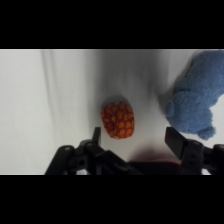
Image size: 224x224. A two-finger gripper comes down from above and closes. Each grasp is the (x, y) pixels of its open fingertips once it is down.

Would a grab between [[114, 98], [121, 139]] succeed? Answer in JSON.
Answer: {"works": true}

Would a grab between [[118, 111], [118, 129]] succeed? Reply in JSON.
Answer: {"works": false, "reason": "too_narrow"}

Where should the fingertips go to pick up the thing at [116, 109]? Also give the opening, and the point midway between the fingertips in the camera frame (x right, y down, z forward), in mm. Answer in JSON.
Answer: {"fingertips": [[117, 140], [118, 99]], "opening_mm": 83, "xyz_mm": [11, 14, 235]}

